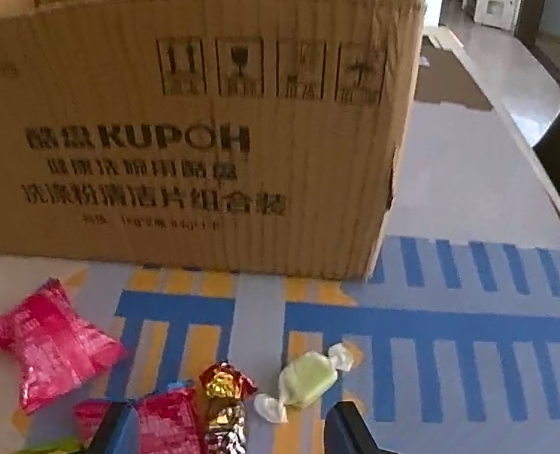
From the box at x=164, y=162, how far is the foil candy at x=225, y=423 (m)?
0.111 m
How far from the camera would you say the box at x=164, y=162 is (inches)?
7.6 in
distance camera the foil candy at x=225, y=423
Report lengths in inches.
6.5 in
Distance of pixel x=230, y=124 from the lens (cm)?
17.7 cm
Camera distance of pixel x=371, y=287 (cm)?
24.2 cm
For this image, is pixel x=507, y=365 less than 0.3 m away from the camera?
Yes
